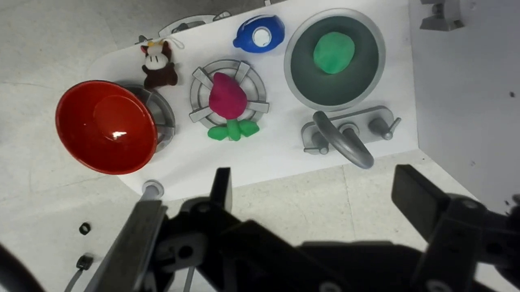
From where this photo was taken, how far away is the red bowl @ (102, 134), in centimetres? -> about 54.6 centimetres
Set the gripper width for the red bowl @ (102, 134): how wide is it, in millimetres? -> about 169 millimetres
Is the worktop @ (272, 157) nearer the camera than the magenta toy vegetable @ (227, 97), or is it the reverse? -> the magenta toy vegetable
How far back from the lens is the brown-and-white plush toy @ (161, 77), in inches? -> about 19.5 inches
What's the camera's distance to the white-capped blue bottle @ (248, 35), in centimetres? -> about 40.1 centimetres
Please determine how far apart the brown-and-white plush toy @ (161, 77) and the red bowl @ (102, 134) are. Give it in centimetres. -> about 16.3 centimetres
